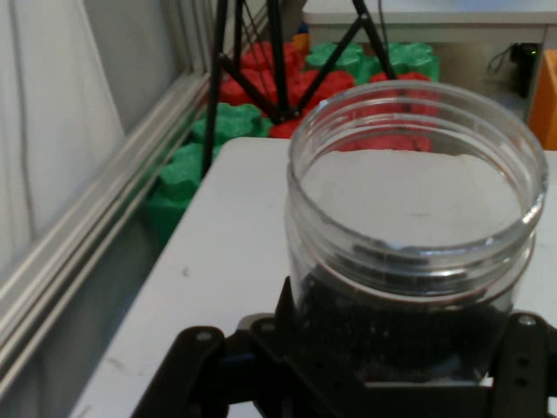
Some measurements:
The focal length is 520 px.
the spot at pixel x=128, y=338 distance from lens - 53.6 cm
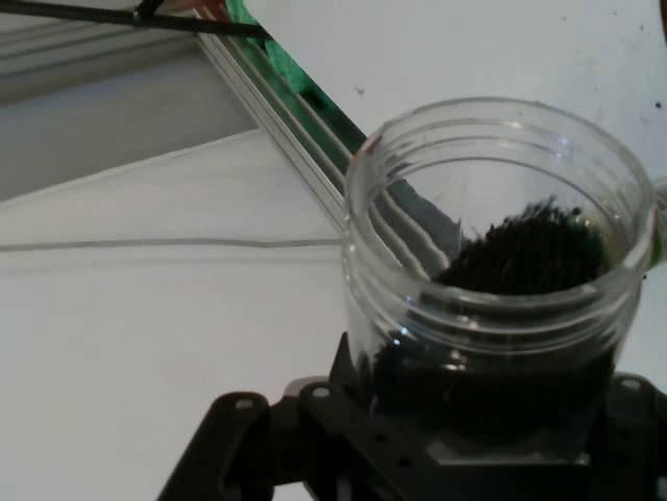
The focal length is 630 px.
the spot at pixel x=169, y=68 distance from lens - 105.6 cm
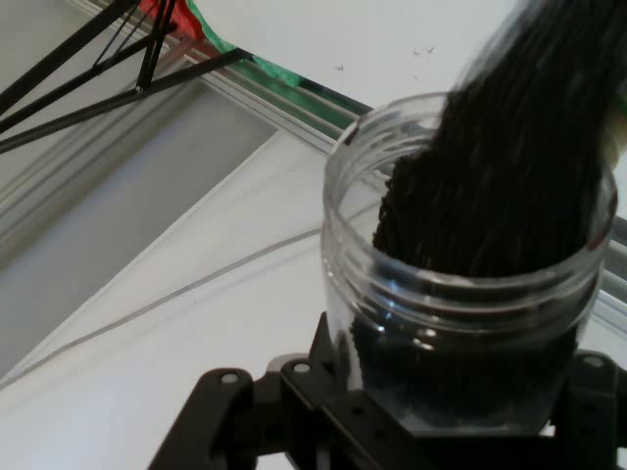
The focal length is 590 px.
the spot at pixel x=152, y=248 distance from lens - 91.7 cm
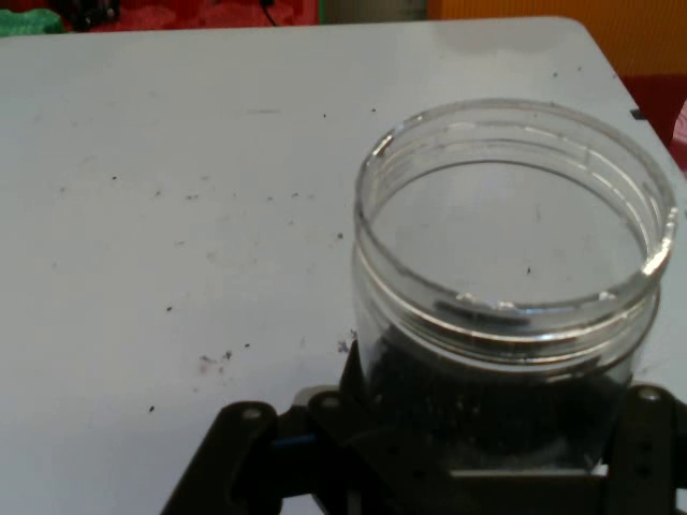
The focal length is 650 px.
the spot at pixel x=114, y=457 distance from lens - 30.8 cm
